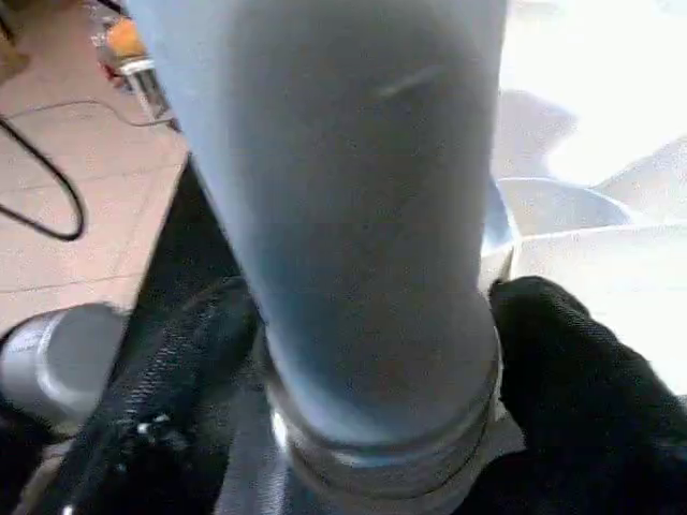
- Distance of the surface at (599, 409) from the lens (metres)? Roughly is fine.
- Looks like 0.06 metres.
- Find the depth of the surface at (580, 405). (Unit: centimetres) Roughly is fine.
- About 7 centimetres from the camera.
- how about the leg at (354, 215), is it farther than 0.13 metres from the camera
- no
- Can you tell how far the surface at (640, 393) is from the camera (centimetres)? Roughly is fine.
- Maybe 6 centimetres.
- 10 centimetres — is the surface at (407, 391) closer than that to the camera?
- yes
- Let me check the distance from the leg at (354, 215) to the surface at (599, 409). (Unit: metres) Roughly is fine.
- I'd say 0.05 metres.
